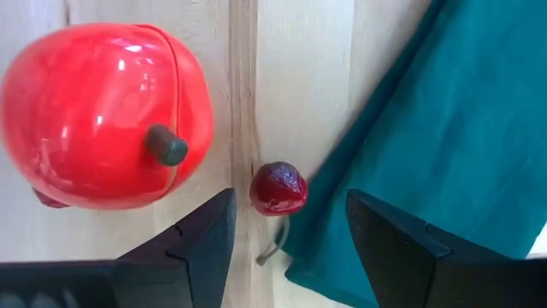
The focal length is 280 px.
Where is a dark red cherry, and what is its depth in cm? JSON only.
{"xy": [278, 188], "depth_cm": 11.2}
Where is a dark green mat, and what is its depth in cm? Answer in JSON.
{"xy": [444, 129], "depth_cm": 13.0}
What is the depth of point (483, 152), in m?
0.136
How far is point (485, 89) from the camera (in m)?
0.132
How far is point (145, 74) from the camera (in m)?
0.073
